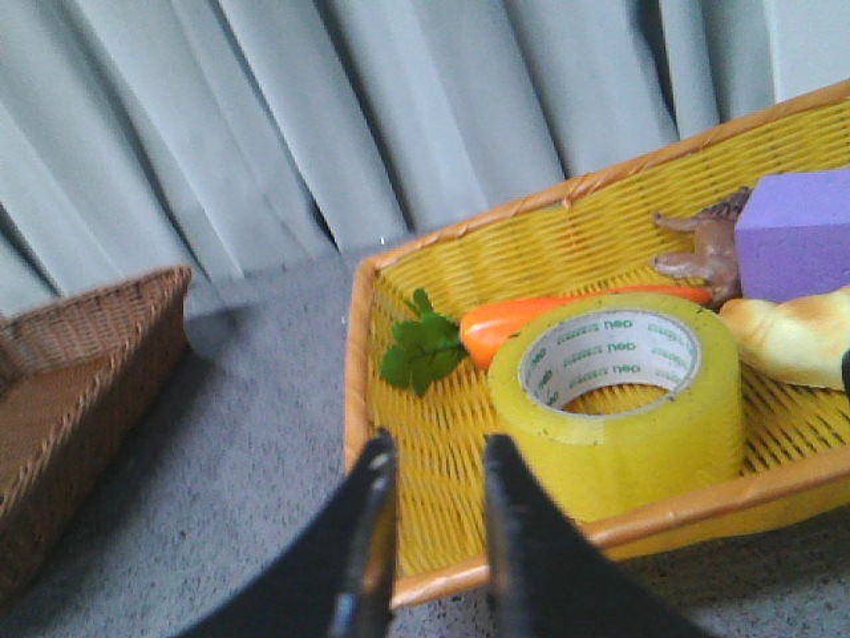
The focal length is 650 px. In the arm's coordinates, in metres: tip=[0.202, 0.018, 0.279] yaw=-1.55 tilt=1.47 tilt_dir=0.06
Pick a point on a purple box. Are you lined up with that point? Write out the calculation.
Purple box: pixel (792, 229)
Going straight down, the gripper lands: below the picture
Offset right in the picture ≈ 0.155 m
Offset up in the picture ≈ 0.210 m
Picture right, in the arm's axes = (cos(yaw), sin(yaw)) = (cos(-1.55), sin(-1.55)) = (0.021, -1.000)
Picture up, in the arm's axes = (-sin(yaw), cos(yaw)) = (1.000, 0.021)
Move = offset right * picture right + offset up * picture up = 0.155 * (0.021, -1.000) + 0.210 * (1.000, 0.021) = (0.213, -0.151) m
Goal = tip + move = (0.202, 0.018) + (0.213, -0.151) = (0.415, -0.133) m
Length of the move = sqrt(0.213^2 + (-0.151)^2) = 0.261 m
Lined up (within 0.02 m)? 0.261 >= 0.02, so no
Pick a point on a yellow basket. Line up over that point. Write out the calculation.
Yellow basket: pixel (579, 235)
Going straight down, the gripper lands: below the picture
Offset right in the picture ≈ 0.071 m
Offset up in the picture ≈ 0.328 m
Picture right, in the arm's axes = (cos(yaw), sin(yaw)) = (cos(-1.55), sin(-1.55)) = (0.021, -1.000)
Picture up, in the arm's axes = (-sin(yaw), cos(yaw)) = (1.000, 0.021)
Move = offset right * picture right + offset up * picture up = 0.071 * (0.021, -1.000) + 0.328 * (1.000, 0.021) = (0.329, -0.064) m
Goal = tip + move = (0.202, 0.018) + (0.329, -0.064) = (0.531, -0.046) m
Length of the move = sqrt(0.329^2 + (-0.064)^2) = 0.335 m
Lined up before the move (within 0.02 m)? 0.335 >= 0.02, so no
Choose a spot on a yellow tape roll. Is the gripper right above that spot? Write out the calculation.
Yellow tape roll: pixel (603, 464)
Going straight down, the gripper lands: below the picture
Offset right in the picture ≈ 0.030 m
Offset up in the picture ≈ 0.112 m
Picture right, in the arm's axes = (cos(yaw), sin(yaw)) = (cos(-1.55), sin(-1.55)) = (0.021, -1.000)
Picture up, in the arm's axes = (-sin(yaw), cos(yaw)) = (1.000, 0.021)
Move = offset right * picture right + offset up * picture up = 0.030 * (0.021, -1.000) + 0.112 * (1.000, 0.021) = (0.113, -0.028) m
Goal = tip + move = (0.202, 0.018) + (0.113, -0.028) = (0.315, -0.010) m
Length of the move = sqrt(0.113^2 + (-0.028)^2) = 0.116 m
Lined up (within 0.02 m)? 0.116 >= 0.02, so no
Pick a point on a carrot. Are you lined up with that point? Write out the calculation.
Carrot: pixel (488, 324)
Going straight down, the gripper lands: below the picture
Offset right in the picture ≈ -0.003 m
Offset up in the picture ≈ 0.245 m
Picture right, in the arm's axes = (cos(yaw), sin(yaw)) = (cos(-1.55), sin(-1.55)) = (0.021, -1.000)
Picture up, in the arm's axes = (-sin(yaw), cos(yaw)) = (1.000, 0.021)
Move = offset right * picture right + offset up * picture up = -0.003 * (0.021, -1.000) + 0.245 * (1.000, 0.021) = (0.245, 0.008) m
Goal = tip + move = (0.202, 0.018) + (0.245, 0.008) = (0.447, 0.026) m
Length of the move = sqrt(0.245^2 + 0.008^2) = 0.245 m
Lined up (within 0.02 m)? 0.245 >= 0.02, so no
